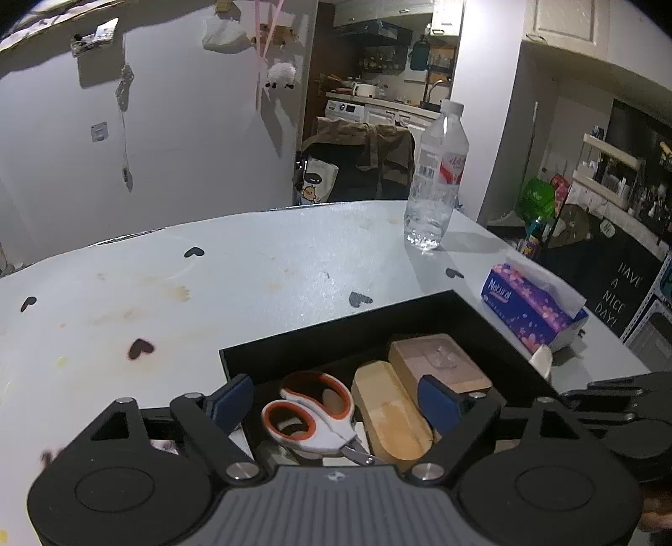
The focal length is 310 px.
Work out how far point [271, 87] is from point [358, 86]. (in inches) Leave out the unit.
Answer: 72.7
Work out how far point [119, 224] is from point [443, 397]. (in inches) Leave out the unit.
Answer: 42.6
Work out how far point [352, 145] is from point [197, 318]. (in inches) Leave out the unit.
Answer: 35.9
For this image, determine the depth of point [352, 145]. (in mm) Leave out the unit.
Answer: 979
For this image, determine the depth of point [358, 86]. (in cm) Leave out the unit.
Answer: 216.7
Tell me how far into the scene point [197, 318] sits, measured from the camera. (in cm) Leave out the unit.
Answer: 29.3
